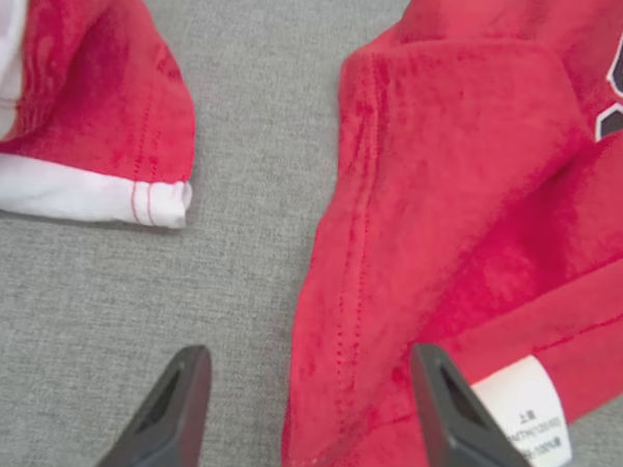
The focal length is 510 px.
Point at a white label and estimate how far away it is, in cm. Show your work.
Location: (519, 396)
Endpoints: (502, 369), (565, 464)
Span in the image = √((565 - 502)² + (464 - 369)²) = 114 px
Physical span ≈ 2.9 cm
Distance from the camera = focal length · physical span / span in the image = 510 · 2.9 / 114 = 13.0 cm
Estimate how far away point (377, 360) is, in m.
0.13
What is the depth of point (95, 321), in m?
0.16
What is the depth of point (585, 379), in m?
0.15
